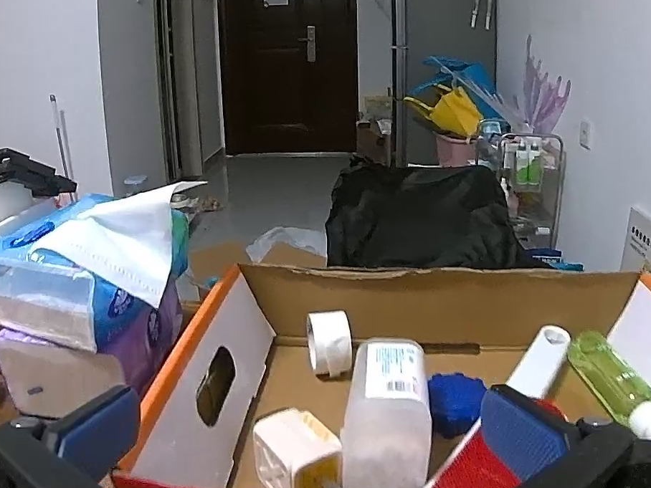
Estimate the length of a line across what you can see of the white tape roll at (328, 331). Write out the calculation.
Physical span ~ 4.8 cm
Opposite edges: (326, 312), (332, 377)
Span in pixels = sqrt((332 - 326)**2 + (377 - 312)**2) = 65 px
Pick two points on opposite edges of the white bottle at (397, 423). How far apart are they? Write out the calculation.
Physical span ~ 4.3 cm
Opposite edges: (343, 423), (431, 423)
Span in pixels = 431 - 343 = 88 px
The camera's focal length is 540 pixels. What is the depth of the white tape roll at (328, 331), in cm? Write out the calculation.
Depth = focal length * physical span / span in pixels = 540 * 4.8 / 65 = 39.9 cm
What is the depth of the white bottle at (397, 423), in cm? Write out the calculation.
Depth = focal length * physical span / span in pixels = 540 * 4.3 / 88 = 26.4 cm
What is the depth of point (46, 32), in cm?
230.7
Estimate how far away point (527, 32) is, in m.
2.158
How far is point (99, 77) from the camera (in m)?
2.403
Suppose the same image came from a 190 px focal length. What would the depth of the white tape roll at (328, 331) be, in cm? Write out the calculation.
Depth = focal length * physical span / span in pixels = 190 * 4.8 / 65 = 14.0 cm
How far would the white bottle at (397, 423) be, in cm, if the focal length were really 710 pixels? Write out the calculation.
Depth = focal length * physical span / span in pixels = 710 * 4.3 / 88 = 34.7 cm
